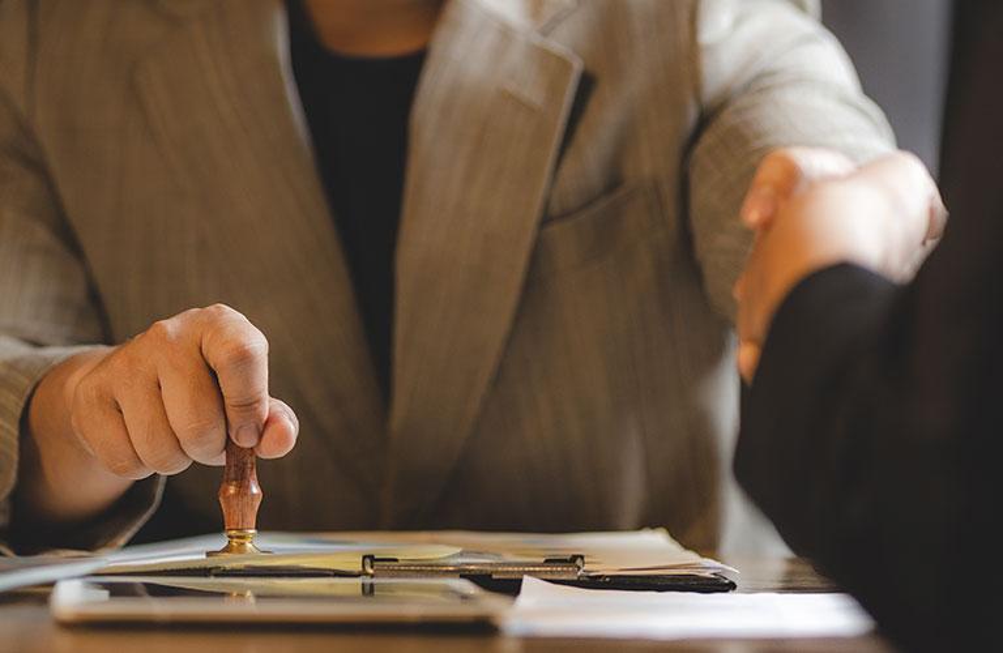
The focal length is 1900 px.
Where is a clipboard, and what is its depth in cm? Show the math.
Position in the image: (542, 570)
Endpoints: (362, 567), (735, 585)
Span in pixels = √((735 − 362)² + (585 − 567)²) = 373 px
Physical span ≈ 17.3 cm
Depth = focal length × physical span / span in pixels = 1900 × 17.3 / 373 = 88.1 cm
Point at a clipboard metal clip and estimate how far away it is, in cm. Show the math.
Position in the image: (474, 570)
Endpoints: (362, 570), (584, 570)
Span in pixels = 584 − 362 = 222 px
Physical span ≈ 10.4 cm
Depth = focal length × physical span / span in pixels = 1900 × 10.4 / 222 = 89.0 cm
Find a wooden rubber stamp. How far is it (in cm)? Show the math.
Position in the image: (239, 500)
Endpoints: (239, 447), (239, 553)
Span in pixels = 553 − 447 = 106 px
Physical span ≈ 5.3 cm
Depth = focal length × physical span / span in pixels = 1900 × 5.3 / 106 = 95.0 cm
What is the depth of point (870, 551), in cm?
64.0
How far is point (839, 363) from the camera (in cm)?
66.0
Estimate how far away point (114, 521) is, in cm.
114.4
